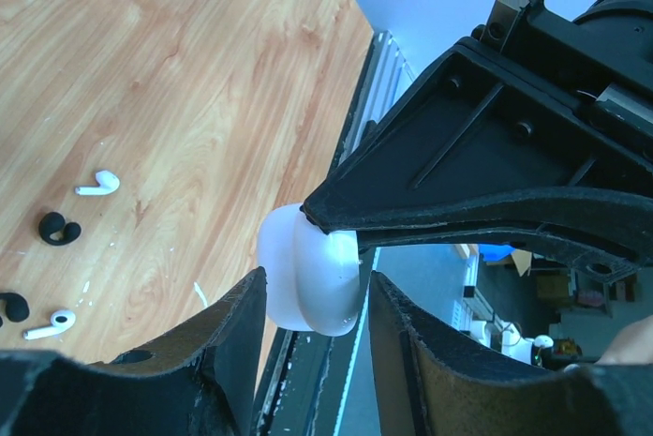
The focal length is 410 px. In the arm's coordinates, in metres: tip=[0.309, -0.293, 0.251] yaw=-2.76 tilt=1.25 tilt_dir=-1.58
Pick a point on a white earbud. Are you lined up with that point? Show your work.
White earbud: at (63, 318)
Spot straight below the gripper: (316, 276)
Error right in the image ~ -0.007 m
Error up in the image ~ -0.024 m
Image right, in the arm's axes = (cos(yaw), sin(yaw)) = (cos(-2.76), sin(-2.76)) = (-0.928, -0.372)
Image up, in the arm's axes = (-sin(yaw), cos(yaw)) = (0.372, -0.928)
Move = error right * image right + error up * image up = -0.007 * (-0.928, -0.372) + (-0.024) * (0.372, -0.928) = (-0.002, 0.025) m
Target = tip + move = (0.309, -0.293) + (-0.002, 0.025) = (0.307, -0.268) m
Distance to move = sqrt((-0.002)**2 + 0.025**2) = 0.025 m
Lined up (within 0.02 m)? 0.025 >= 0.02, so no
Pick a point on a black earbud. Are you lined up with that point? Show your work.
Black earbud: at (51, 224)
Spot straight below the gripper: (316, 276)
Error right in the image ~ -0.024 m
Error up in the image ~ 0.042 m
Image right, in the arm's axes = (cos(yaw), sin(yaw)) = (cos(-2.76), sin(-2.76)) = (-0.928, -0.372)
Image up, in the arm's axes = (-sin(yaw), cos(yaw)) = (0.372, -0.928)
Move = error right * image right + error up * image up = -0.024 * (-0.928, -0.372) + 0.042 * (0.372, -0.928) = (0.038, -0.030) m
Target = tip + move = (0.309, -0.293) + (0.038, -0.030) = (0.347, -0.323) m
Distance to move = sqrt(0.038**2 + (-0.030)**2) = 0.048 m
Lined up (within 0.02 m)? 0.048 >= 0.02, so no
